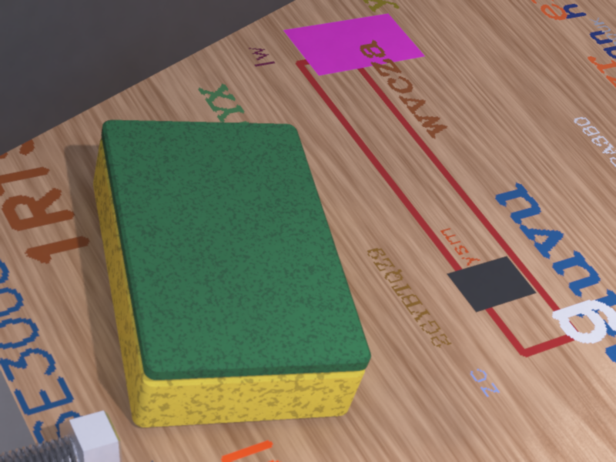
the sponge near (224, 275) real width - 7 centimeters.
